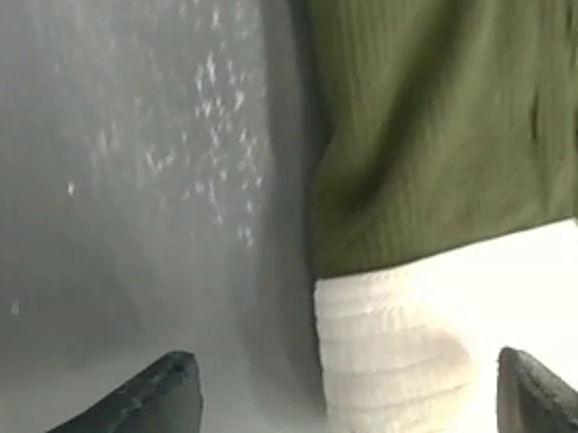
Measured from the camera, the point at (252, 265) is 6.5in away.
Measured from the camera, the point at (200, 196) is 6.2in away.
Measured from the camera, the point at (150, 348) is 6.2in away.
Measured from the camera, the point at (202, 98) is 6.1in away.
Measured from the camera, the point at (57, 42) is 5.6in away.
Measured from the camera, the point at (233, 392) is 6.6in away.
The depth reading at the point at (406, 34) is 6.2in.
